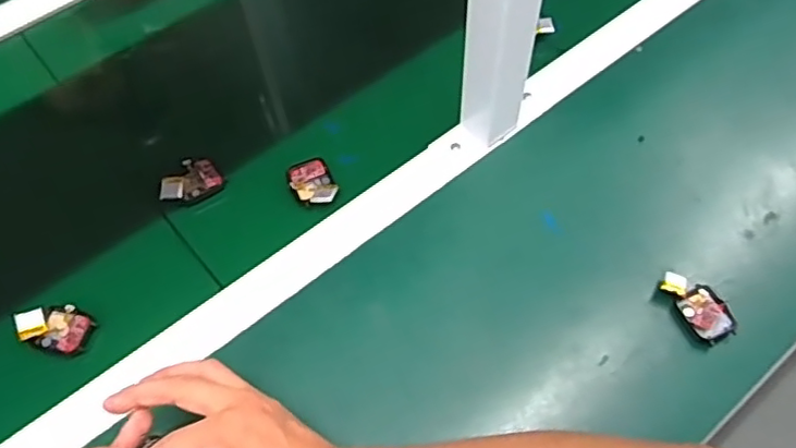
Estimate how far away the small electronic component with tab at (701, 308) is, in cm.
51.2
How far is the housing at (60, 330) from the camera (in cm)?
50.5
